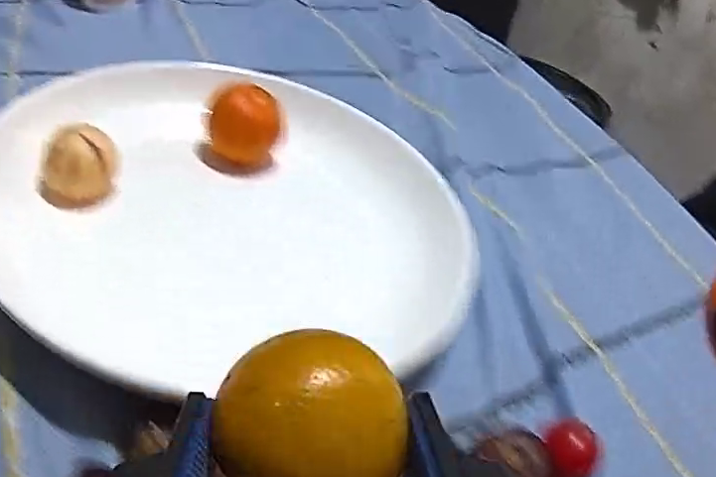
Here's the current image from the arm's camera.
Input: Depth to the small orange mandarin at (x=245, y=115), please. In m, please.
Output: About 0.333 meters
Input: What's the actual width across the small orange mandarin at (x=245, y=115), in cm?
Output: About 4.3 centimeters
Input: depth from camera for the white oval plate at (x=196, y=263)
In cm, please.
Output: About 29.2 centimeters
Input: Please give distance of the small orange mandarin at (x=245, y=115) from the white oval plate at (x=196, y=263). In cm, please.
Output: About 9.4 centimeters
